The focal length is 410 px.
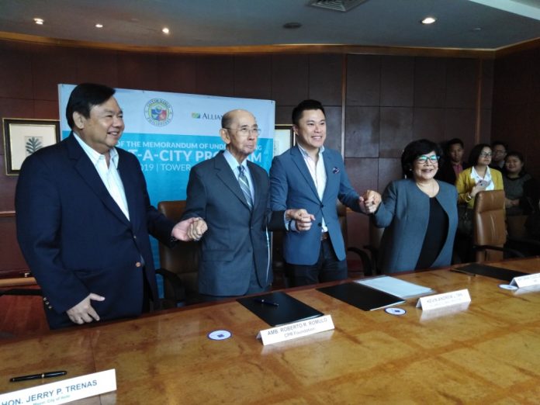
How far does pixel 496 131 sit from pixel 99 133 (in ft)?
19.9

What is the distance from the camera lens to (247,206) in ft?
6.89

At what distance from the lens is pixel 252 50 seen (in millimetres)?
5730

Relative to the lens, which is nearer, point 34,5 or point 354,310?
point 354,310

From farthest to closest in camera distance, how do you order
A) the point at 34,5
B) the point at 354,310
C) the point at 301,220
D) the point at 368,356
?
the point at 34,5, the point at 301,220, the point at 354,310, the point at 368,356

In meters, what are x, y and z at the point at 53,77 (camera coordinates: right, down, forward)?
(-2.82, -1.63, 5.30)

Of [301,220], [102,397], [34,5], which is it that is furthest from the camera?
[34,5]

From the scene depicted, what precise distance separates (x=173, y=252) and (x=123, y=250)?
0.87 m

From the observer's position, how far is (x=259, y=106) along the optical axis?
14.5 feet

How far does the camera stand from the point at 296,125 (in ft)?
8.35

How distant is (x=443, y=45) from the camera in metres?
5.74

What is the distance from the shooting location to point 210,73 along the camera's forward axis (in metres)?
5.76

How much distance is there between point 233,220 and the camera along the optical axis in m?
2.06

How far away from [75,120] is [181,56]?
435 centimetres

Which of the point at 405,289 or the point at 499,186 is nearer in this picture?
the point at 405,289

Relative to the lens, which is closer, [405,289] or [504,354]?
[504,354]

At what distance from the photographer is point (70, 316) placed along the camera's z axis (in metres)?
1.56

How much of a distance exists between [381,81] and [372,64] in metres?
0.28

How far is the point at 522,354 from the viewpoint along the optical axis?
118 centimetres

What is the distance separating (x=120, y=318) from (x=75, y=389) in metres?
0.51

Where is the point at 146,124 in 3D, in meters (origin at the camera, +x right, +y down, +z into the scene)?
(-1.17, -0.74, 3.84)

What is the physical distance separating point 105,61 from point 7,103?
4.37 feet

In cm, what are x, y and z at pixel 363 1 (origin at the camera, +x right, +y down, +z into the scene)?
(94, -202, 407)
